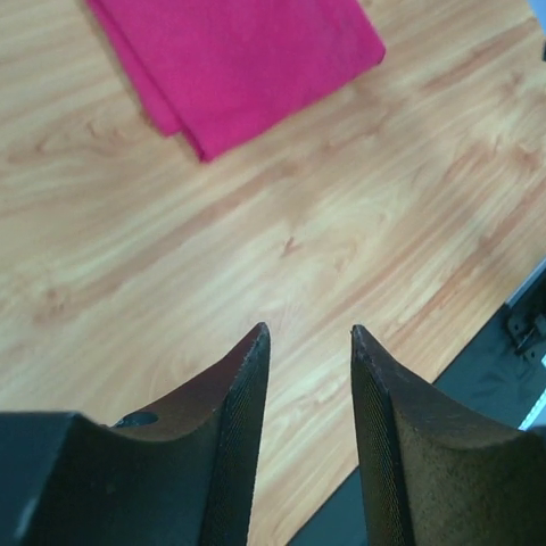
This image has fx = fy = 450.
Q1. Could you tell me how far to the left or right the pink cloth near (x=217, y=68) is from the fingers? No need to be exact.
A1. For the pink cloth near (x=217, y=68): 8 cm left.

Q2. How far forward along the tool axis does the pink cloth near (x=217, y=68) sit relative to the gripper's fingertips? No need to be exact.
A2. The pink cloth near (x=217, y=68) is 29 cm ahead.

